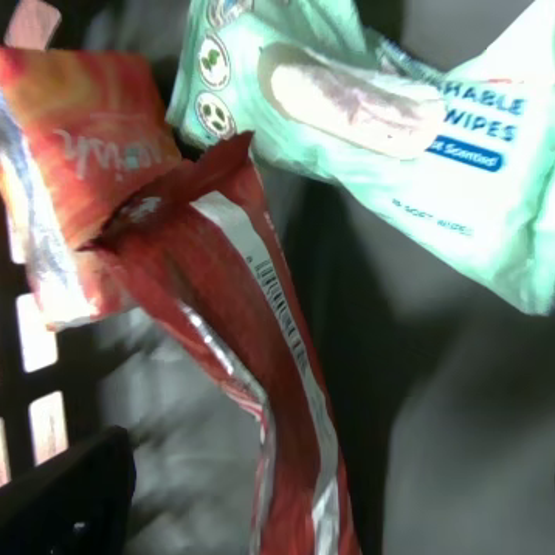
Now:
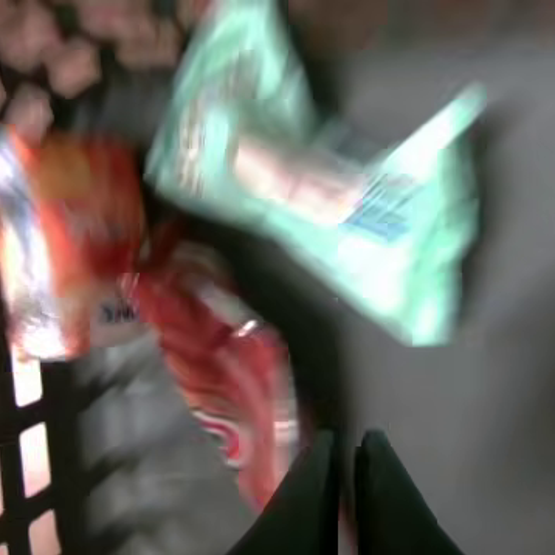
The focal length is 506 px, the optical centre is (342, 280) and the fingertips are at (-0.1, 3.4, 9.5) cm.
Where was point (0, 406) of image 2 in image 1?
[5, 372]
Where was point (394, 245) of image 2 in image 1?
[502, 172]
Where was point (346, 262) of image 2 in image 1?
[433, 202]
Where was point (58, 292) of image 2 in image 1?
[67, 239]
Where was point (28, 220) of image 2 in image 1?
[19, 149]
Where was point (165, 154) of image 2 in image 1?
[189, 75]
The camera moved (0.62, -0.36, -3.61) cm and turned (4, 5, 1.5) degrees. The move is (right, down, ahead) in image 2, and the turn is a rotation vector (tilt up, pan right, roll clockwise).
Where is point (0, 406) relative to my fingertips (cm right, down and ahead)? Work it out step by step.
Match in image 1: (5, 372)
Lens distortion: small
Without the rotation = (5, 372) rotated by (-4, -5, -1.5) degrees = (-66, 427)
Disparity in x = -66 − 0 = -66 px
Pixels from centre = -66 − 342 = -408 px
Depth = (focal length × move right − pixels from centre × move ahead) ÷ disparity = (506 × 0.62 − (-408) × (-3.61)) ÷ (-66) = (313.72 − 1472.88) ÷ (-66) = -1159.16 ÷ (-66) = 17.6 cm
Right of the camera ≈ -12.1 cm
Down from the camera ≈ 4.5 cm
From the fingertips = (right, down, depth) − fingertips = (-12.1, 4.5, 17.6) − (-0.1, 3.4, 9.5) = (-12.0, 1.1, 8.1) cm
Would the fingertips close on that exact spot? no
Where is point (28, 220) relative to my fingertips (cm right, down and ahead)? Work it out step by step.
Match in image 1: (19, 149)
Lens distortion: small
Without the rotation = (19, 149) rotated by (-4, -5, -1.5) degrees = (-44, 189)
Disparity in x = -44 − 28 = -72 px
Pixels from centre = -44 − 342 = -386 px
Depth = (focal length × move right − pixels from centre × move ahead) ÷ disparity = (506 × 0.62 − (-386) × (-3.61)) ÷ (-72) = (313.72 − 1393.46) ÷ (-72) = -1079.74 ÷ (-72) = 15.0 cm
Right of the camera = (x − centre x) × depth ÷ focal length = (28 − 342) × 15.0 ÷ 506 = -9.3 cm
Down from the camera = (y − centre y) × depth ÷ focal length = (220 − 280) × 15.0 ÷ 506 = -1.8 cm
From the fingertips = (right, down, depth) − fingertips = (-9.3, -1.8, 15.0) − (-0.1, 3.4, 9.5) = (-9.2, -5.2, 5.5) cm
Would the fingertips close on that exact spot? no
